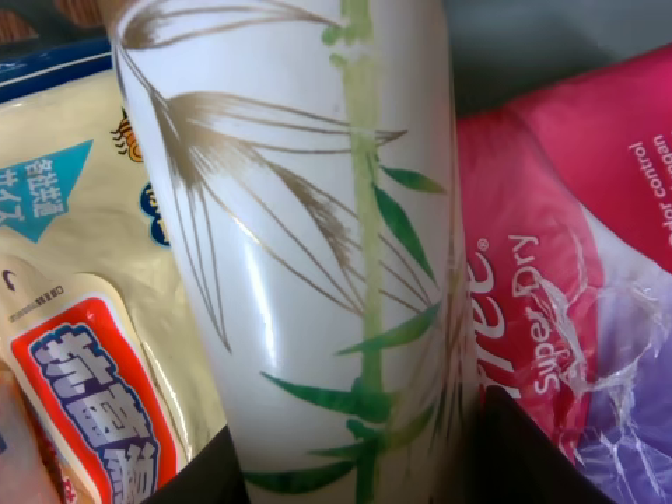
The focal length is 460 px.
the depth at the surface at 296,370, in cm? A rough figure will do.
6 centimetres from the camera.
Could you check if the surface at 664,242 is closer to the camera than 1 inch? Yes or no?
no
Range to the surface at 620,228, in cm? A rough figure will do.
About 8 centimetres.
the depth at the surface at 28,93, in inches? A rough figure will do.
It's about 5 inches away.
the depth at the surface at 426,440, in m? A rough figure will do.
It's 0.07 metres away.
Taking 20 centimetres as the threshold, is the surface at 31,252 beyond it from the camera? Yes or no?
no
